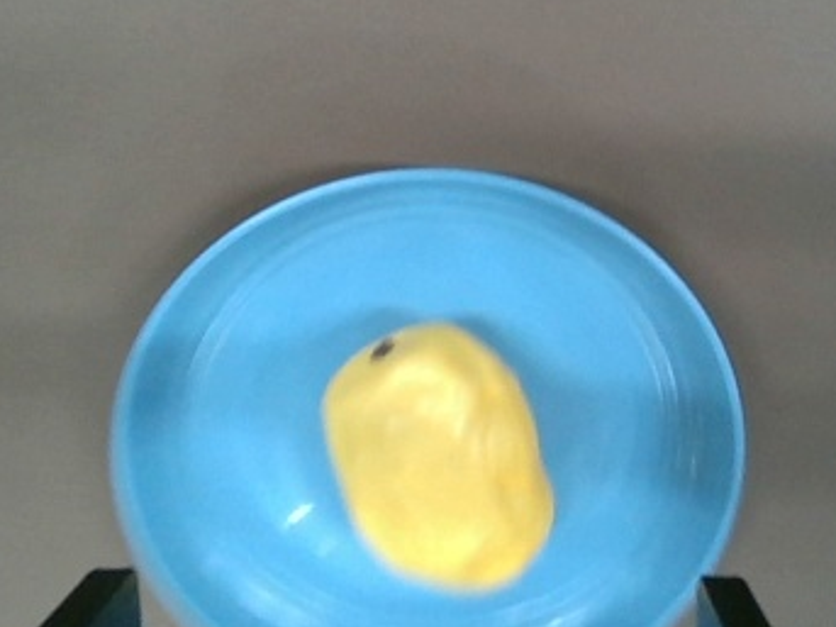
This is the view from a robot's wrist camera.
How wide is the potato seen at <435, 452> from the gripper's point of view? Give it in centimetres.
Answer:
5.9 centimetres.
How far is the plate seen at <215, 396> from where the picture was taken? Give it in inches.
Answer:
11.8 inches.
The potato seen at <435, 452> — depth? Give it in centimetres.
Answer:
26.2 centimetres.
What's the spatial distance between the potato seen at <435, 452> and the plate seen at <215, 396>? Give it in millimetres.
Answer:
82 millimetres.
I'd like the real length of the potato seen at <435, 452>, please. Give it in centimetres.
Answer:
8.5 centimetres.
